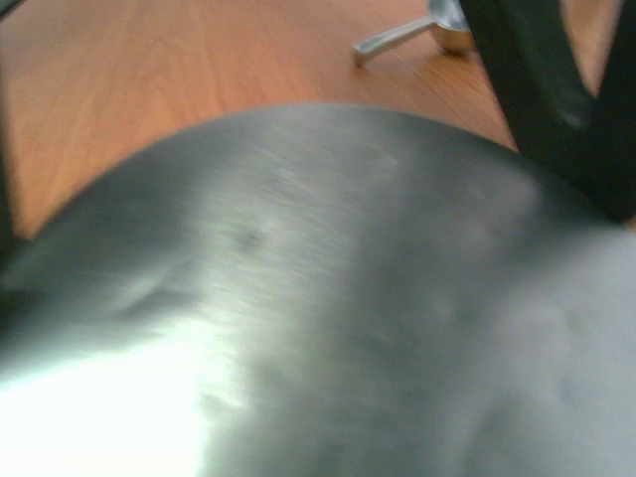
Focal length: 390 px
Seen from the wrist camera, the shiny curved handle is offset from the fingertips by 40 mm to the right.
The forward offset of the shiny curved handle from the gripper's fingertips along the tool axis is 225 mm.
